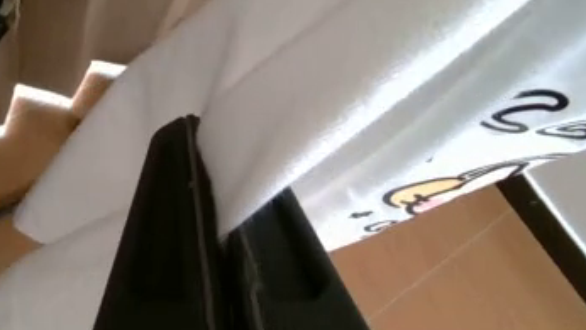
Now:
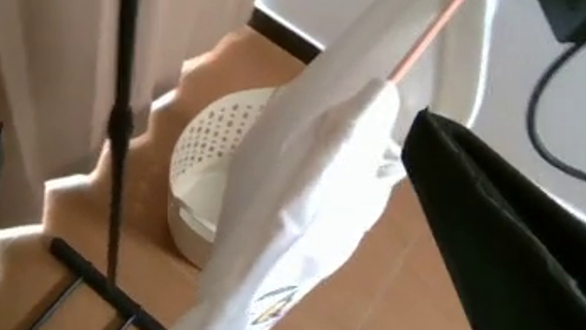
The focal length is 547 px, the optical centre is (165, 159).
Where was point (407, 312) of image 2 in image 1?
out of view
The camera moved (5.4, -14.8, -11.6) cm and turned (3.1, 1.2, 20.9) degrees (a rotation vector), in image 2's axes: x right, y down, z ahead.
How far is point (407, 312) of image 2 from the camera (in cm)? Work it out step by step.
Match in image 1: out of view, so can't triangulate
Depth ≈ 143.4 cm
